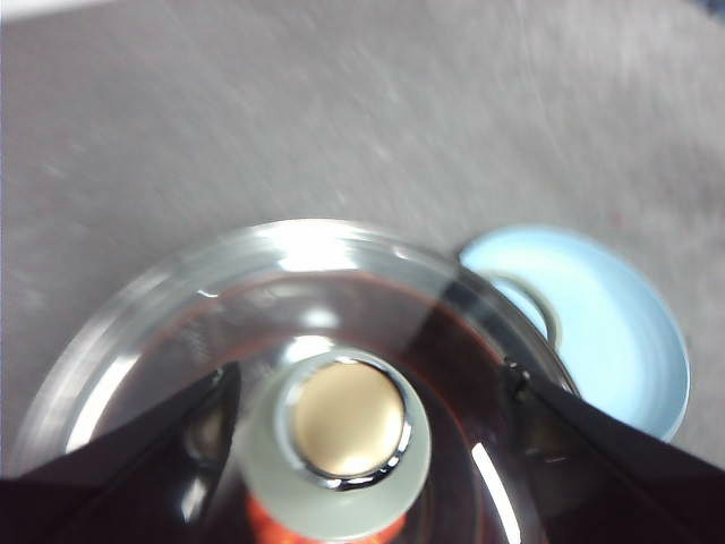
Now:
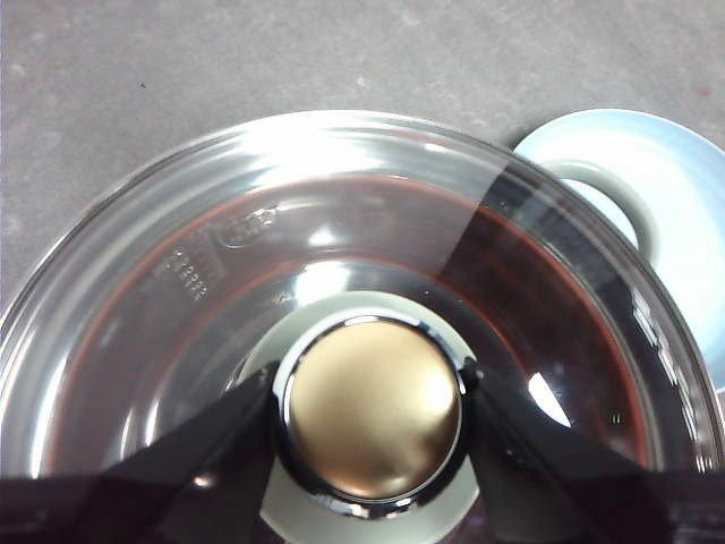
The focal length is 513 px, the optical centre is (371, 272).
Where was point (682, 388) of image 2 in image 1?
hidden
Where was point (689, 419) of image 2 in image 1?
hidden
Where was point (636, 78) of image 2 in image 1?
[562, 208]
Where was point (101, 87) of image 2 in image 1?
[125, 191]
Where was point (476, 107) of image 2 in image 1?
[434, 223]
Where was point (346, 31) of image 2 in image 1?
[331, 159]
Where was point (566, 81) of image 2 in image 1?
[507, 207]
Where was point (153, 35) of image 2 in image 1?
[173, 153]
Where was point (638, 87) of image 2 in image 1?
[563, 215]
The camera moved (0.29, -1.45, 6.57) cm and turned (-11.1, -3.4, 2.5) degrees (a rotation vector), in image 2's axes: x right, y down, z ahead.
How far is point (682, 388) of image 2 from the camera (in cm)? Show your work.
Match in image 1: hidden, so can't triangulate
Depth ≈ 18.0 cm
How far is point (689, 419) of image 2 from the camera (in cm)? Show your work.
Match in image 1: hidden, so can't triangulate
Depth ≈ 17.7 cm
